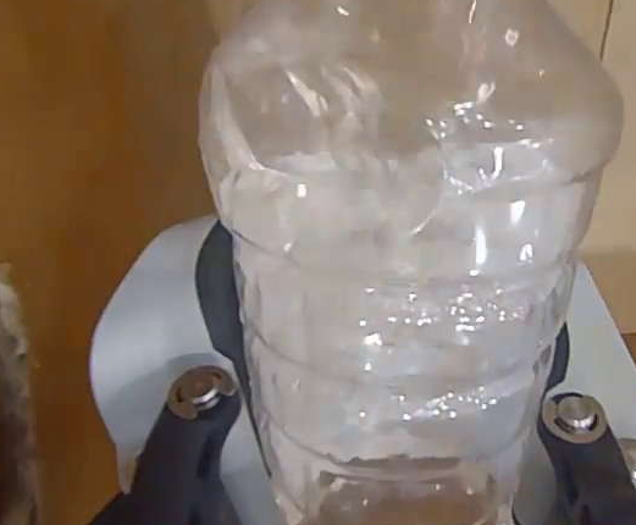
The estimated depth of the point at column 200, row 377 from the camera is 89 millimetres.
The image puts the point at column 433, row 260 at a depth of 74 millimetres.
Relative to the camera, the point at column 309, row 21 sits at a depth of 76 millimetres.
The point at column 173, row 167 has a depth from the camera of 227 millimetres.
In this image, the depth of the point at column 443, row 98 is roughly 70 millimetres.
